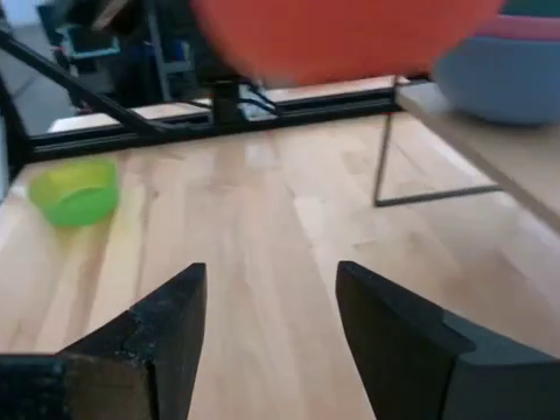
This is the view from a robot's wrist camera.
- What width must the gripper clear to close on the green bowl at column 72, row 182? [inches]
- 4.2 in
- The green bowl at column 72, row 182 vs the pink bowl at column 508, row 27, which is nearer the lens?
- the pink bowl
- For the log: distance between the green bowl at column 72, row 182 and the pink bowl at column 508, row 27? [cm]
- 50.2 cm
